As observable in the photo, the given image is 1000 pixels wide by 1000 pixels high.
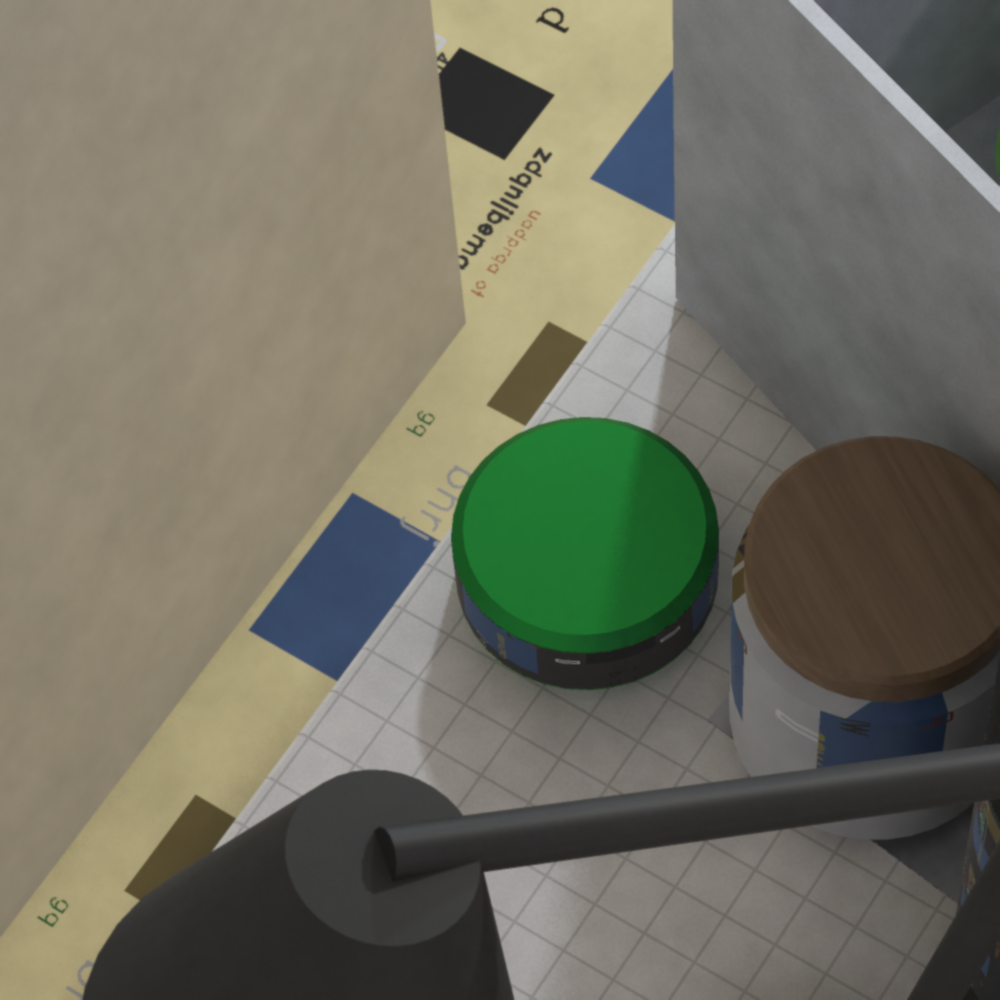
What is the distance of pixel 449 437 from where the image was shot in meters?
1.903

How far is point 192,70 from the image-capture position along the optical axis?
4.910ft

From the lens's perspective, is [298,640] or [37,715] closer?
[37,715]

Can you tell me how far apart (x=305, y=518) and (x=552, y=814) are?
115.8 centimetres

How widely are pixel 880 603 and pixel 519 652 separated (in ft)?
0.470

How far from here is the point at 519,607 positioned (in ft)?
3.583

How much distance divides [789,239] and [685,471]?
0.289ft

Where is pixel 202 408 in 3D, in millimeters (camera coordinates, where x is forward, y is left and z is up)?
(1677, 143, 44)

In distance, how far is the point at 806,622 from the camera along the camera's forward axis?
1001 mm

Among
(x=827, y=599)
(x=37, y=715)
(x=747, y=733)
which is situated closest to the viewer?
(x=827, y=599)

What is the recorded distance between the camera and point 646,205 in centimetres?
197.0

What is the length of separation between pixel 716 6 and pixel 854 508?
15.1 cm

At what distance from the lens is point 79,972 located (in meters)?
1.762

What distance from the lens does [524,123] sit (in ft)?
6.568

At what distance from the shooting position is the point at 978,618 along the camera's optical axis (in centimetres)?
99.8

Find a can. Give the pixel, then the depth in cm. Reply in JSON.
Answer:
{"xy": [586, 553], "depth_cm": 110.0}

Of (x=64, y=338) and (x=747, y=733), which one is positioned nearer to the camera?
(x=747, y=733)

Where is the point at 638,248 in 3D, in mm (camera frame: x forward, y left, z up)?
(1957, -78, 141)
